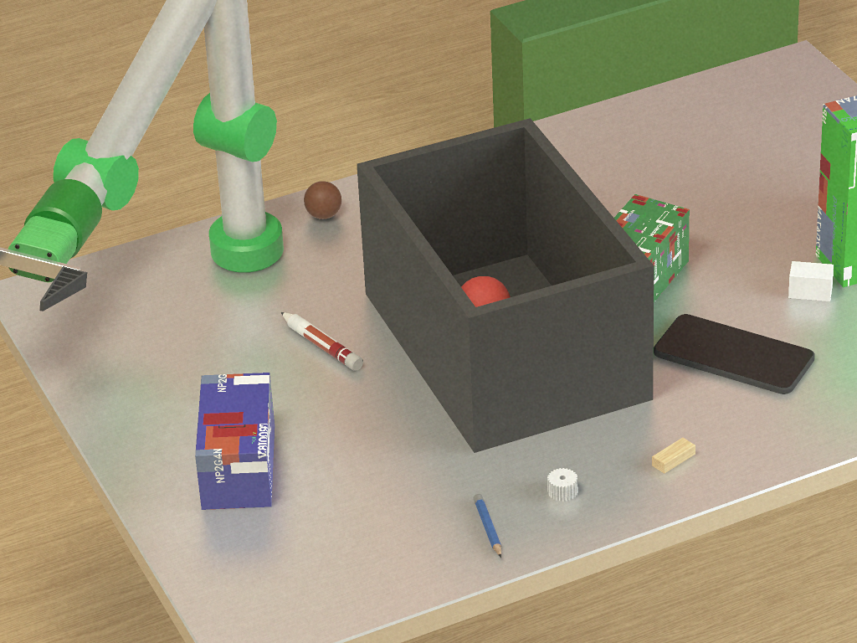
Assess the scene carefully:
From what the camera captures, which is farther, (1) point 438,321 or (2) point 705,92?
(2) point 705,92

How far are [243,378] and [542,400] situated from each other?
0.303 metres

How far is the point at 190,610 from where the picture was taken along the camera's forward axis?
2.687 metres

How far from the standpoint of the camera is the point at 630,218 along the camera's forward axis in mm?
3053

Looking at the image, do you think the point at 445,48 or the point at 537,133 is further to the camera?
the point at 445,48

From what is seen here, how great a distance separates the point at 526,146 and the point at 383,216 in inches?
7.69

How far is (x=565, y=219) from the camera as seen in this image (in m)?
2.979

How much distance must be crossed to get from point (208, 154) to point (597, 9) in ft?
2.262

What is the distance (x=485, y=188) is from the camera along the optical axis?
304.9cm

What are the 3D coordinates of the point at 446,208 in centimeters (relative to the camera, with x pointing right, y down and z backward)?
(1.9, -12.1, -304.3)

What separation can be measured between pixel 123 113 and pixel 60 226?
160mm

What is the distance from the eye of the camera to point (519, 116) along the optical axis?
4.397m

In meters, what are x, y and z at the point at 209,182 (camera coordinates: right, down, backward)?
(-0.349, -0.221, -4.523)

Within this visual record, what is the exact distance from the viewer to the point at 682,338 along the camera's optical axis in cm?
298.1

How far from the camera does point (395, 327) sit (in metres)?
3.007

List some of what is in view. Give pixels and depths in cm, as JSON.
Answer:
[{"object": "box", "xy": [235, 441], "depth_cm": 277.6}, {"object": "pencil", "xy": [488, 523], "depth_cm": 275.6}]

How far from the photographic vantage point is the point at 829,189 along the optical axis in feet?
9.920

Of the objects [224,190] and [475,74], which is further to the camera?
[475,74]
